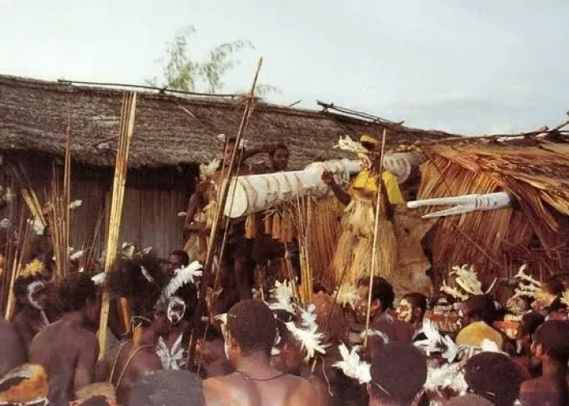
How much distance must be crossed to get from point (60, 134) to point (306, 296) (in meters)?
3.29

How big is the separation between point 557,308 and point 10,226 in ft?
12.0

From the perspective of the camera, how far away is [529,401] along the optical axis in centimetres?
410

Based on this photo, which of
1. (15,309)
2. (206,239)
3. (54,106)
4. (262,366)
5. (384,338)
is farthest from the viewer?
(54,106)

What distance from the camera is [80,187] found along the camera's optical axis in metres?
8.20

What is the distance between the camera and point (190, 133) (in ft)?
28.9

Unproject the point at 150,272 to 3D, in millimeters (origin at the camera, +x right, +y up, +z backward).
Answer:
(-620, -322, -4285)

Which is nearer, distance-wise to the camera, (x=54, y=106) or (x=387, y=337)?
(x=387, y=337)

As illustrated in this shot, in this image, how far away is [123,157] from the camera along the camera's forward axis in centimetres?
450

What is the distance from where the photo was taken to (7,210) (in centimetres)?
706

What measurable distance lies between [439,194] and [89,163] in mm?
2945

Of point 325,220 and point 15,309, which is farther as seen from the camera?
point 325,220

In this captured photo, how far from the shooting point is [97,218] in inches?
314

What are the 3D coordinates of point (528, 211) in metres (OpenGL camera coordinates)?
(1.72, -0.06, -6.52)

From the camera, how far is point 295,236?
657 cm

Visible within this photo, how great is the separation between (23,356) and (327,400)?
1431mm

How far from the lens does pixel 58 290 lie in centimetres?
459

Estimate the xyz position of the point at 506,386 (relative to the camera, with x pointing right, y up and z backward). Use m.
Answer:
(0.83, -0.69, -3.46)

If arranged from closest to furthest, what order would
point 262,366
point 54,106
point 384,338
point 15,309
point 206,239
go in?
1. point 262,366
2. point 384,338
3. point 15,309
4. point 206,239
5. point 54,106

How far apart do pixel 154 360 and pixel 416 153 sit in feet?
12.3

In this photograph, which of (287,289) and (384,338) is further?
(287,289)

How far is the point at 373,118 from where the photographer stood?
9.24 meters

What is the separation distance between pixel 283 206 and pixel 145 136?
2.54 m
